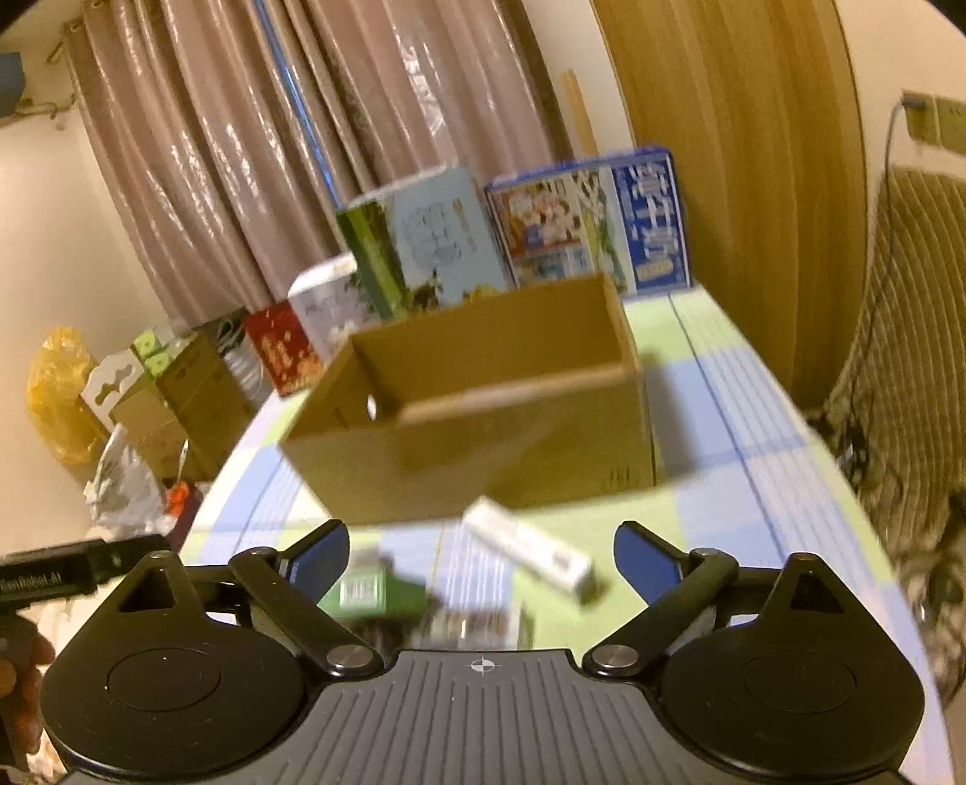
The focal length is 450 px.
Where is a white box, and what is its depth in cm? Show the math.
Pixel: (532, 553)
Endpoints: (520, 565), (540, 530)
Size in the image = sqrt((540 - 520)^2 + (565 - 530)^2) = 40 px
Real size: about 3.1 cm
Distance from the camera = focal length * real size / size in the image = 450 * 3.1 / 40 = 34.9 cm
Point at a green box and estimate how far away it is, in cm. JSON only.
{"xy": [375, 595], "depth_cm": 30.0}
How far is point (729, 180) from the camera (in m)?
0.60
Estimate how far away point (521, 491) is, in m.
0.39
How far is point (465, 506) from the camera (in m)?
0.42
